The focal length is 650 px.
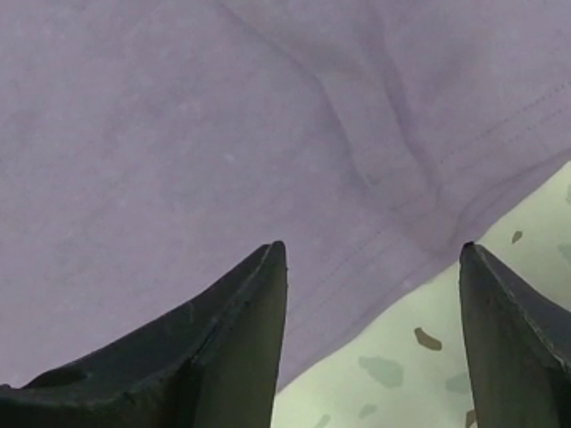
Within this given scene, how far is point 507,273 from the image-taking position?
12.2cm

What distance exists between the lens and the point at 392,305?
0.243 meters

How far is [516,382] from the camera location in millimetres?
91

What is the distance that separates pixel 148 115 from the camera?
0.216 metres

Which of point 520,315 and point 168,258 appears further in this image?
point 168,258

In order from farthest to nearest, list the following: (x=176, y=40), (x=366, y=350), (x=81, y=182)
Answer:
1. (x=366, y=350)
2. (x=81, y=182)
3. (x=176, y=40)

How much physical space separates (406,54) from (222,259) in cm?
9.7

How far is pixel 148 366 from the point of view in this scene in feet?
0.274

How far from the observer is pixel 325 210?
0.226 metres

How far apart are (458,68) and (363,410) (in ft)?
0.472

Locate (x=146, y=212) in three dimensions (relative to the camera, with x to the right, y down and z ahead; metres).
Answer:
(-0.047, -0.001, 0.231)

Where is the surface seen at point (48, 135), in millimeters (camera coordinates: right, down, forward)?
(-76, -26, 221)

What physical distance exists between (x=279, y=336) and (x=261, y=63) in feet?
0.328

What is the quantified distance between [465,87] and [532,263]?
7.5 centimetres

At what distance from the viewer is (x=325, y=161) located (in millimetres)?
219

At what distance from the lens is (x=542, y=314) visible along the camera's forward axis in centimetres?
9.8

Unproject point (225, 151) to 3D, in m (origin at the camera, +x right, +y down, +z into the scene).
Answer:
(-0.019, -0.021, 0.220)

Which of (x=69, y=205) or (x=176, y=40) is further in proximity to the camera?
(x=69, y=205)

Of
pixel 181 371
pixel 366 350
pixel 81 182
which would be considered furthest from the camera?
pixel 366 350

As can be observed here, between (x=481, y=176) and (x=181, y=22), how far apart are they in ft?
0.361

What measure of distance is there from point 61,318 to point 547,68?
193mm

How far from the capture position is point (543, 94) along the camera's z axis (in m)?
0.198

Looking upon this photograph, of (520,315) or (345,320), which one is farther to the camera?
(345,320)
